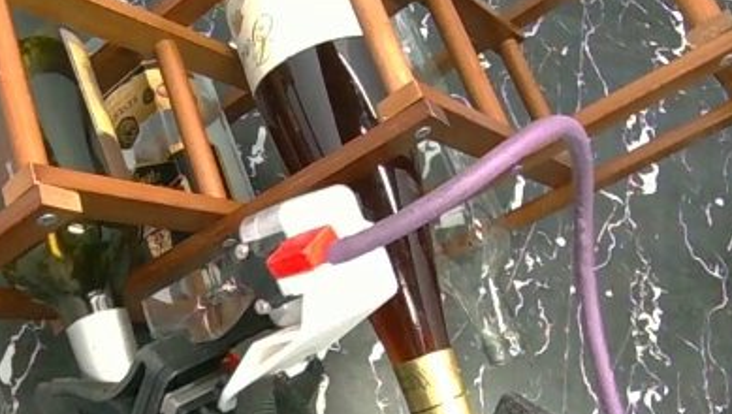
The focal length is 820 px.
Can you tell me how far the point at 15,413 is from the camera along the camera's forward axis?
0.465 m

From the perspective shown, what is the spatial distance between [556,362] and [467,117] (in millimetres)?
265

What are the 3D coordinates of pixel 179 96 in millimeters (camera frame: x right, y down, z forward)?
(-92, -54, 400)

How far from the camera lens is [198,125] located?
0.380 meters

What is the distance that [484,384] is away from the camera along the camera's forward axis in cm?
54.4

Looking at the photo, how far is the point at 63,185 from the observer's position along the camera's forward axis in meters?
0.267

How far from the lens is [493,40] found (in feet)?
1.811

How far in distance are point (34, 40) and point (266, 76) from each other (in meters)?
0.124

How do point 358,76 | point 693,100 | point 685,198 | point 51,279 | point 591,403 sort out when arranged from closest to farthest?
1. point 51,279
2. point 358,76
3. point 591,403
4. point 685,198
5. point 693,100

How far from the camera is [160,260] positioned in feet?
1.201

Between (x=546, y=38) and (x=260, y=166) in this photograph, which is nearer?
(x=260, y=166)

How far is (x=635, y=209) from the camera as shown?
0.634m

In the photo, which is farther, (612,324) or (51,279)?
(612,324)

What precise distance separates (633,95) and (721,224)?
285 mm

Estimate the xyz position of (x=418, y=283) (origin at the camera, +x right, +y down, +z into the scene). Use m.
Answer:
(0.023, 0.035, 0.379)

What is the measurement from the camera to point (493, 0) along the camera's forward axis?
0.690m

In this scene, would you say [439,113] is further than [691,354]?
No

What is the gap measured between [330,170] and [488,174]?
0.368ft

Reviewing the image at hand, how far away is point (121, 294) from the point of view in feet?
1.180

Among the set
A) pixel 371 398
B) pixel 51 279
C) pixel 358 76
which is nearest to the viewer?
pixel 51 279

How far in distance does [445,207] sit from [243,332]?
0.104 metres

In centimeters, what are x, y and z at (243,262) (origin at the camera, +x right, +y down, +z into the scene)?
(-4.2, 1.9, 27.5)

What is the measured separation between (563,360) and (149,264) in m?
0.316
